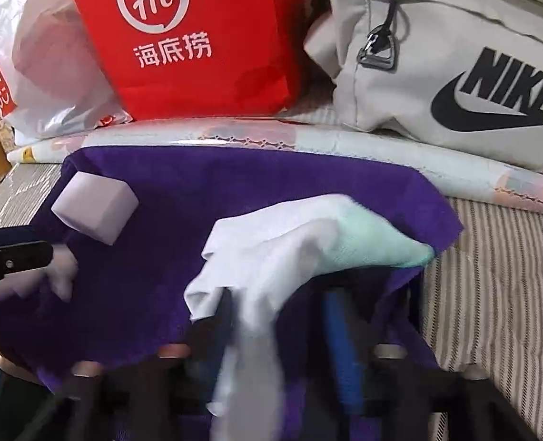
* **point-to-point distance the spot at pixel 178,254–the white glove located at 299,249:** 126 mm
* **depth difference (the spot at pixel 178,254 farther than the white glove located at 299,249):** 95 mm
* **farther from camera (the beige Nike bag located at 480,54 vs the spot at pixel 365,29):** the spot at pixel 365,29
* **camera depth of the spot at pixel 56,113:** 292 mm
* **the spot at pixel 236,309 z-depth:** 108 mm
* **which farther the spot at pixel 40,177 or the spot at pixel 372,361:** the spot at pixel 40,177
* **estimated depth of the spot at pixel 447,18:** 148 mm
